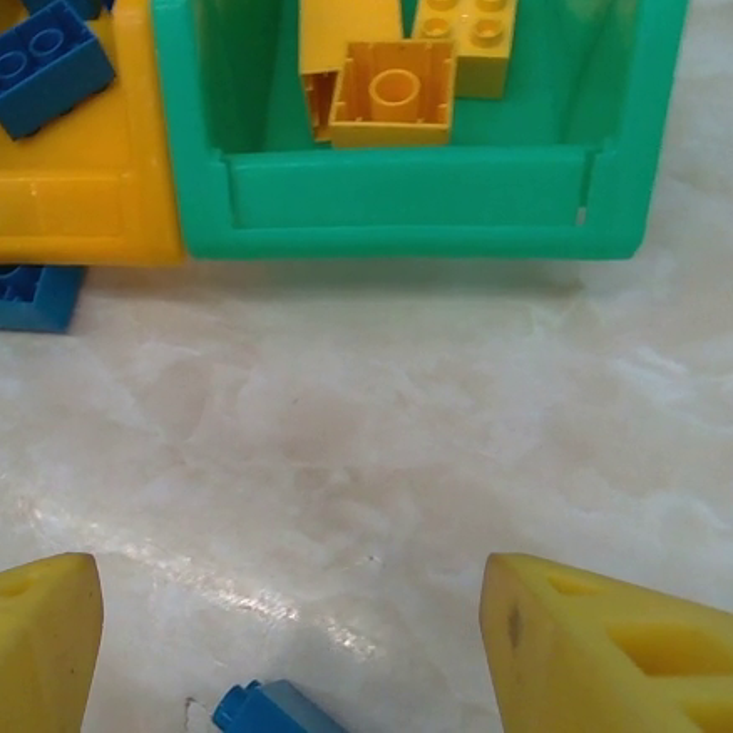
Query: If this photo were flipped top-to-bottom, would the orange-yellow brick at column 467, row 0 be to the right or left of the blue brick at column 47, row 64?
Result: right
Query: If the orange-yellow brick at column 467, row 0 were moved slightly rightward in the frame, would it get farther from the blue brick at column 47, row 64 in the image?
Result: yes
